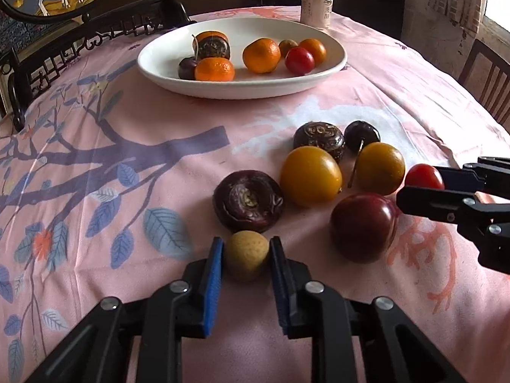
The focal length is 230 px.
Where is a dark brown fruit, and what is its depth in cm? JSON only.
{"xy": [248, 200], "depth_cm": 13.0}
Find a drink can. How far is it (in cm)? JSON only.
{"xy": [315, 10], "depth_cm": 35.7}
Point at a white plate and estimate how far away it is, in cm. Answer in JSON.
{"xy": [160, 58], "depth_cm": 26.1}
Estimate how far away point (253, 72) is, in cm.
24.1
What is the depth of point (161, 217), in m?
0.14
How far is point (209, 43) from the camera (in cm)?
22.3
